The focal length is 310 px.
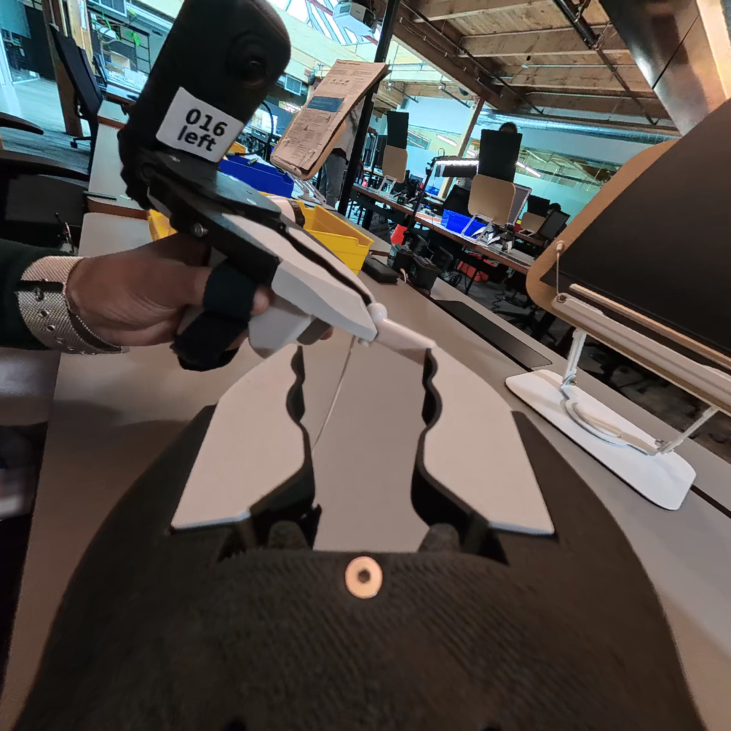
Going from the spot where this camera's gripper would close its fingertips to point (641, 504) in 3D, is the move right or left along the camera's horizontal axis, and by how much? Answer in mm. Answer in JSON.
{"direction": "right", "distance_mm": 290}

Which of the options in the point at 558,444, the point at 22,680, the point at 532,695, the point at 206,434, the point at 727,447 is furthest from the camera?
the point at 727,447

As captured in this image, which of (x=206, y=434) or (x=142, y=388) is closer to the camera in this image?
(x=206, y=434)

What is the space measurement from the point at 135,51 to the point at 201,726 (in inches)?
288.95

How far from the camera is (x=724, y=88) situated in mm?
3361

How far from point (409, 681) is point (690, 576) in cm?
37.8

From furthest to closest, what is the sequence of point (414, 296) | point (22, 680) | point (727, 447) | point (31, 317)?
point (727, 447) > point (414, 296) > point (31, 317) > point (22, 680)

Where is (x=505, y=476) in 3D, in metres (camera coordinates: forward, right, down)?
(0.073, 0.033, 0.026)

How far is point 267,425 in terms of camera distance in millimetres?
86

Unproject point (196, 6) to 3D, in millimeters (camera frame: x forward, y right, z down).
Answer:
(132, -72, -154)

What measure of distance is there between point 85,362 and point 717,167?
0.64 meters

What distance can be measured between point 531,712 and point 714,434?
12.268 ft

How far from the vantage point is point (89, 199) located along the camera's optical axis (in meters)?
0.52

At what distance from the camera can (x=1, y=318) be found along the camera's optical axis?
157mm

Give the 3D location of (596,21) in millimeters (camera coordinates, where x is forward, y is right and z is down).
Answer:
(3980, 2992, -4464)

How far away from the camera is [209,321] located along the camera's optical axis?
161 mm

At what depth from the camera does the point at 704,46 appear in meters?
3.05

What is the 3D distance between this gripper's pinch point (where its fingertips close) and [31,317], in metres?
0.17

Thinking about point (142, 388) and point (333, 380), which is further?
point (333, 380)

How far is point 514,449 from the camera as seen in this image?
3.14 inches

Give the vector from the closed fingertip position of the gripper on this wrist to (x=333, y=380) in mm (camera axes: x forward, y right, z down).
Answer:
(192, -35, 23)

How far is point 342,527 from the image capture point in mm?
208

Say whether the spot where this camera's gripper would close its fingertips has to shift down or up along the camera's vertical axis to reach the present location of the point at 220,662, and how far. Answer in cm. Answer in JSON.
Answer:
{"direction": "down", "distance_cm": 4.7}

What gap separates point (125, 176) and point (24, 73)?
7312mm

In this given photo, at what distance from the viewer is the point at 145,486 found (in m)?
0.07

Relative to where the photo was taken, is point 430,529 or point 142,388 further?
point 142,388

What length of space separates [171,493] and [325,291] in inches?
4.05
